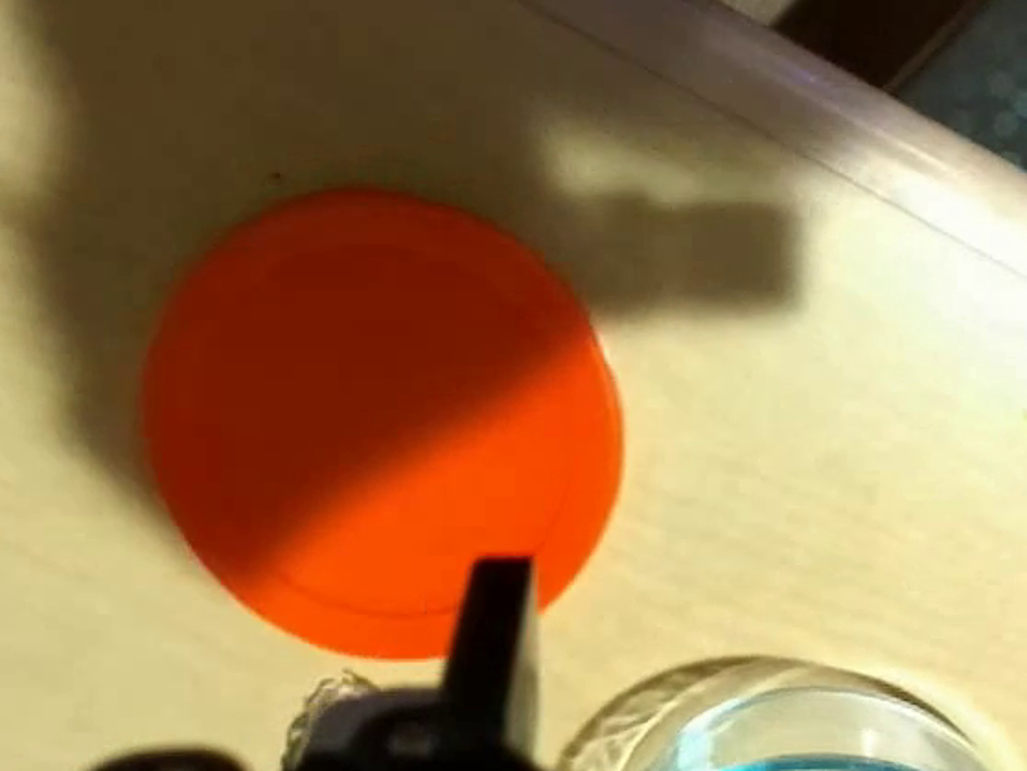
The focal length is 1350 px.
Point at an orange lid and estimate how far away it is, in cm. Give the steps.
Pixel: (383, 437)
Edge pixels: (175, 519), (587, 320)
Span in the image = sqrt((587 - 175)**2 + (519 - 320)**2) = 458 px
Physical span ~ 14.9 cm
Depth = focal length * physical span / span in the image = 1350 * 14.9 / 458 = 43.9 cm
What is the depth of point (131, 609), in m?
0.464
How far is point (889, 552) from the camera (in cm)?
44.1
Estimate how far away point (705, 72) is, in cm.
40.3
